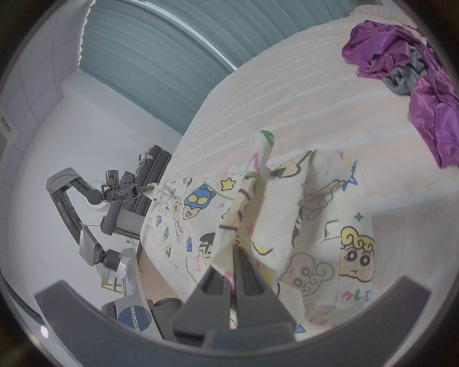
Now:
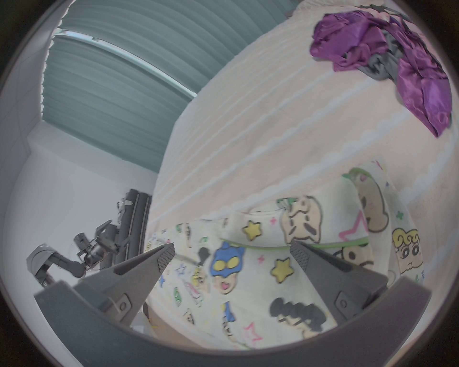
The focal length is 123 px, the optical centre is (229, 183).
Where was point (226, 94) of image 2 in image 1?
[260, 76]
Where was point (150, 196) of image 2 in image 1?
[171, 155]
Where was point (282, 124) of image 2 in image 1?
[290, 112]
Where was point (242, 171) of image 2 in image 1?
[245, 144]
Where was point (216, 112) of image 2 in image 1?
[246, 90]
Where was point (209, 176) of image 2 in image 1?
[221, 144]
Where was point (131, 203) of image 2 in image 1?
[152, 158]
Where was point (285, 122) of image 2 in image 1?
[293, 111]
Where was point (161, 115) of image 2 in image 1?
[198, 81]
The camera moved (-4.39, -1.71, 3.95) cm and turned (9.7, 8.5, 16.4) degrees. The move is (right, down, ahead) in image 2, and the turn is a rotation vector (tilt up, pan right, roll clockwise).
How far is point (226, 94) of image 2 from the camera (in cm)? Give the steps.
Same point in image 1: (260, 76)
Lens distortion: too large to triangulate
Depth by eye ≈ 42.5 cm
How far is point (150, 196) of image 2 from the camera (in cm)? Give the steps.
Same point in image 1: (171, 155)
Lens distortion: too large to triangulate
Depth by eye ≈ 189.2 cm
